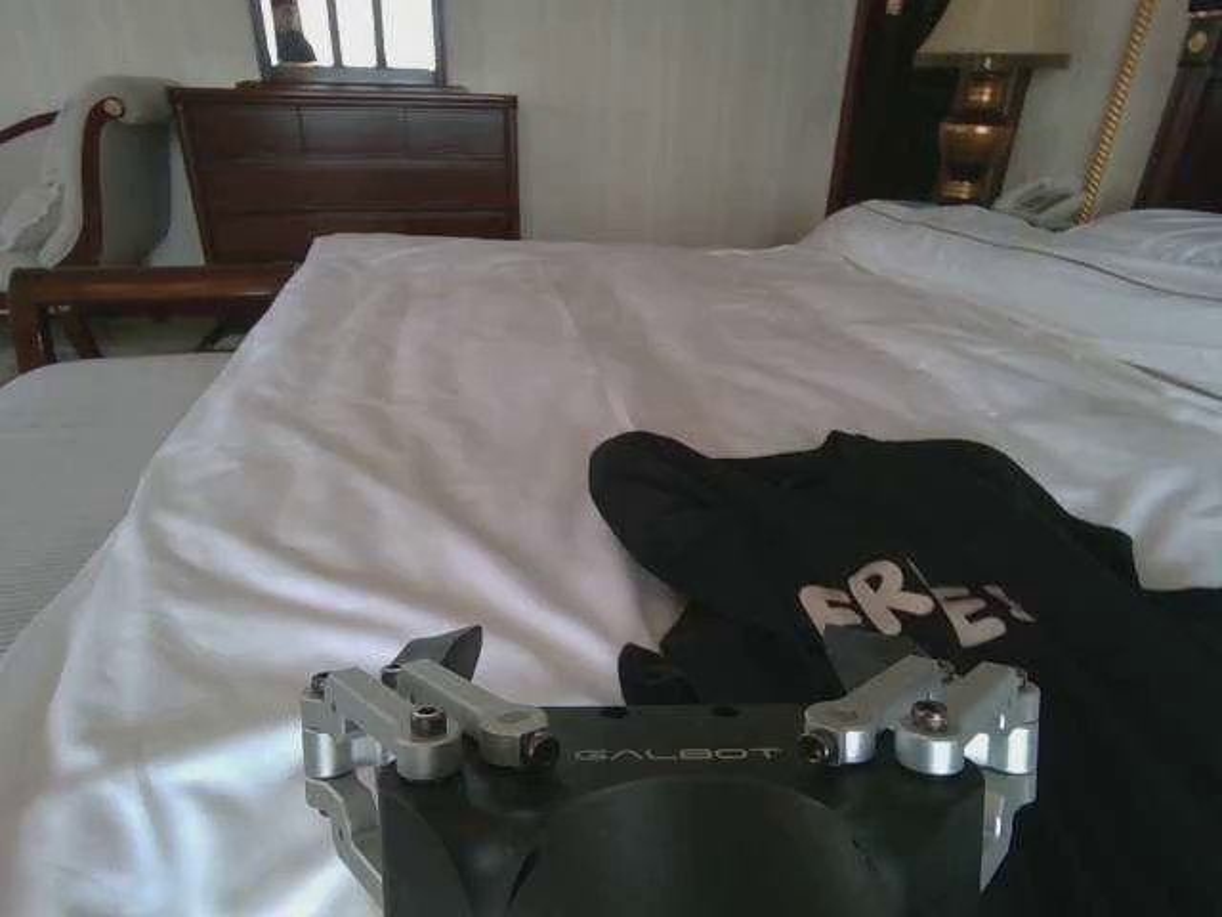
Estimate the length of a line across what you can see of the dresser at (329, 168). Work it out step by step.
Actual size ≈ 112.9 cm
Edges: (190, 176), (516, 158)
Apparent size = √((516 - 190)² + (176 - 158)²) = 326 px
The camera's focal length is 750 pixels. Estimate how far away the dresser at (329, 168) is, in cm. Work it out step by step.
Distance = focal length × actual size / apparent size = 750 × 112.9 / 326 = 259.7 cm
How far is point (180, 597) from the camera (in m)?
0.447
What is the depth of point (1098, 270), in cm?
103.1
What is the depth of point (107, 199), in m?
2.360
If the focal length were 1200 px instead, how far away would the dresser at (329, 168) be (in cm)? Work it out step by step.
Distance = focal length × actual size / apparent size = 1200 × 112.9 / 326 = 415.6 cm
